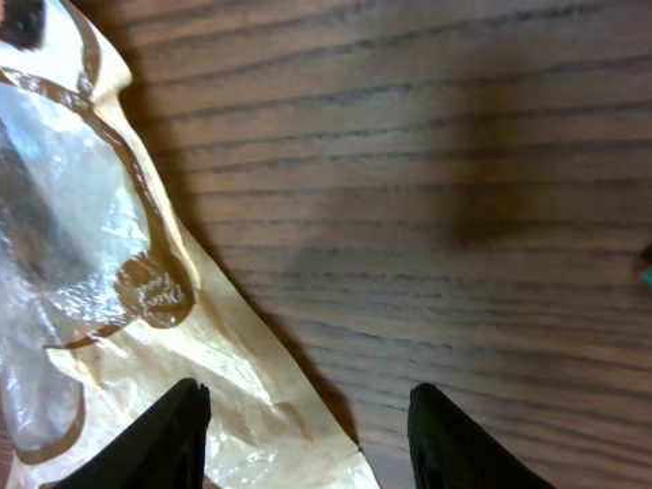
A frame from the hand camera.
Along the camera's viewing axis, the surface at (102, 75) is 0.11 m out.
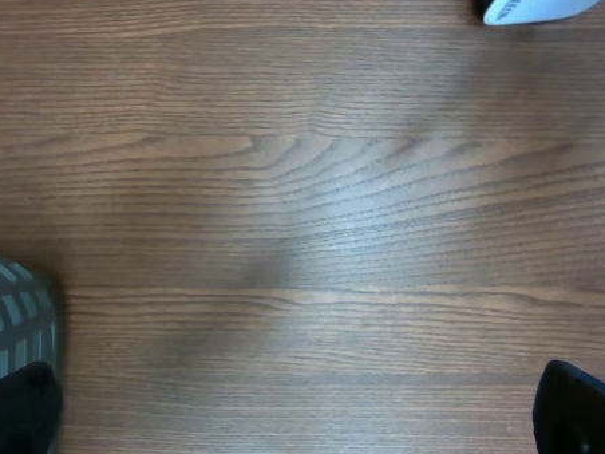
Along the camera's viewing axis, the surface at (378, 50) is 0.36 m out.
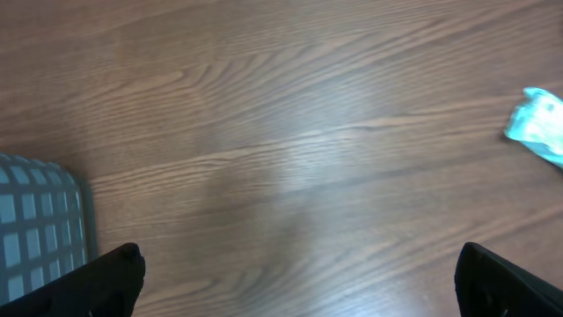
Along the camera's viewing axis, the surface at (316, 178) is 0.38 m out.
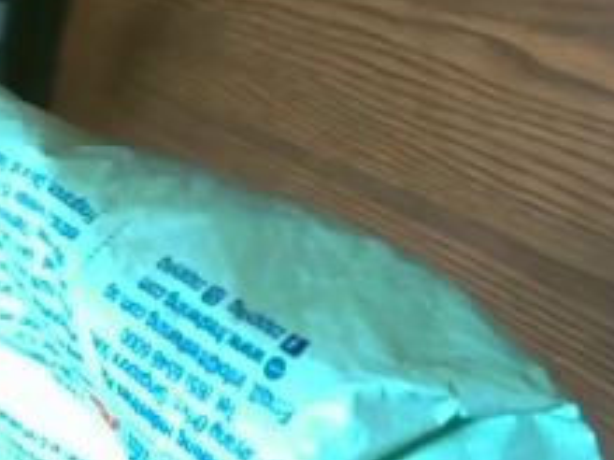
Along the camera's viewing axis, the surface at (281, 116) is 0.43 m out.
